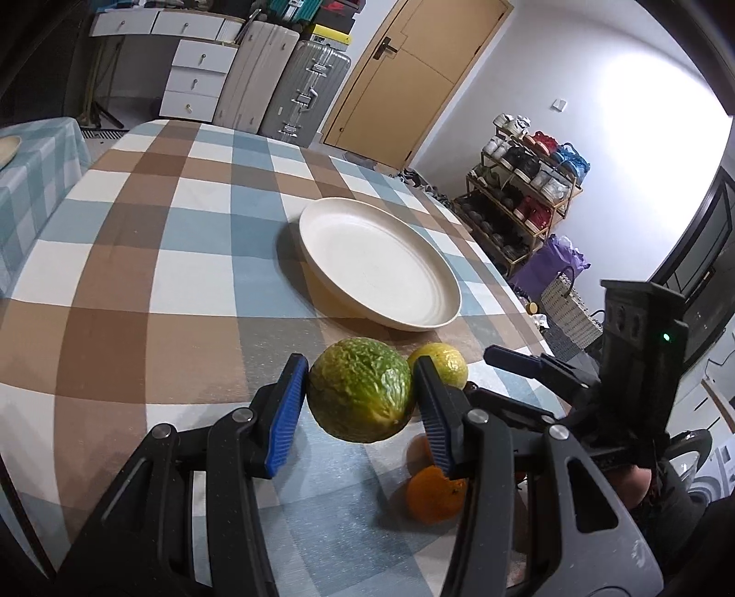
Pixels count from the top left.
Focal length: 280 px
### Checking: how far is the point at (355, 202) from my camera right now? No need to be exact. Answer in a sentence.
I'd estimate 35 centimetres.

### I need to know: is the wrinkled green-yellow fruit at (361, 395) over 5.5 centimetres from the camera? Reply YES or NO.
YES.

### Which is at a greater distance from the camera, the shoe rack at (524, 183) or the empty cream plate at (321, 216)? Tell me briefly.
Looks like the shoe rack.

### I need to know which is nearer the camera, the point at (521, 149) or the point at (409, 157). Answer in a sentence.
That's the point at (521, 149).

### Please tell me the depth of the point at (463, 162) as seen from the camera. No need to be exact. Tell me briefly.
Approximately 211 centimetres.

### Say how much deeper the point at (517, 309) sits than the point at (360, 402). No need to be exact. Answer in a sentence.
My estimate is 36 centimetres.

